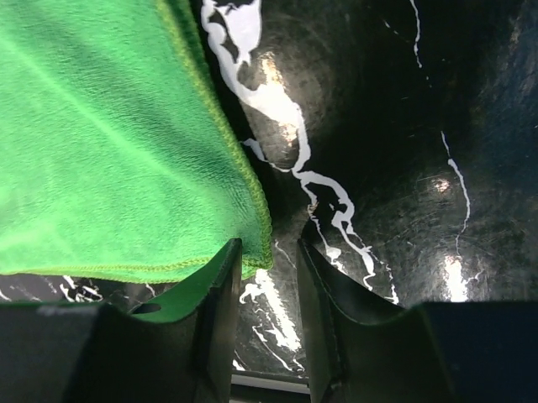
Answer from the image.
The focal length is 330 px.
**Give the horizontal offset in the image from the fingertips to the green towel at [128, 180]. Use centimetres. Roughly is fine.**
left 7

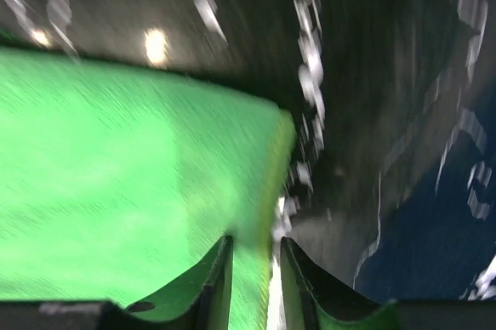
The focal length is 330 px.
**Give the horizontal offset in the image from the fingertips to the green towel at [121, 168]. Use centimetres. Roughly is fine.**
left 6

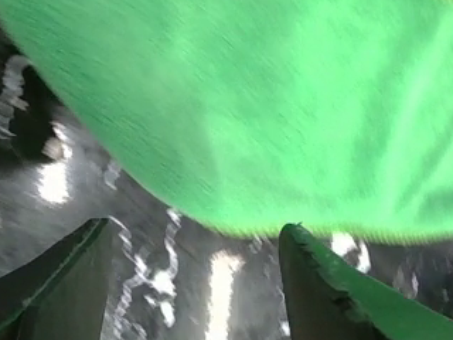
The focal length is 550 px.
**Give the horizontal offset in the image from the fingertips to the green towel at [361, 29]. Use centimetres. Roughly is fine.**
right 6

